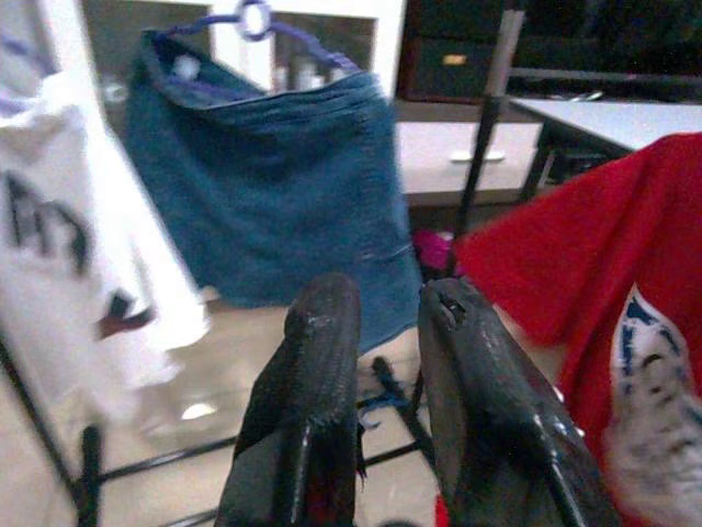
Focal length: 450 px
<question>For this image, is the camera closer to the surface at [416, 444] or not, when compared with the surface at [86, 478]? Return a boolean.</question>
<answer>False</answer>
<question>From the camera's point of view, is the surface at [680, 203] more than 200mm away? Return a boolean.</question>
<answer>True</answer>
<question>Check whether the surface at [79, 56] lies at a greater depth than the surface at [466, 323]. Return a boolean.</question>
<answer>True</answer>
<question>From the camera, how far is the surface at [635, 307] (mm)? Roughly is fine. Digits only.</question>
<answer>386</answer>
<question>How far is the surface at [382, 167] from me, looking through this camera (mm)? Roughly is fine. Digits only.</question>
<answer>492</answer>
